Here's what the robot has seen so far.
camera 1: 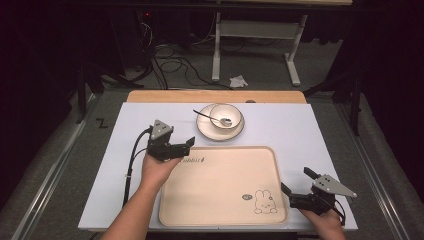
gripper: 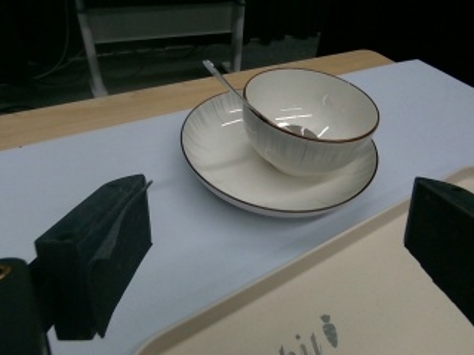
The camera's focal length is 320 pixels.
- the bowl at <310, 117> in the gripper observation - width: 10.9 cm
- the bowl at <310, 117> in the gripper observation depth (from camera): 31.7 cm
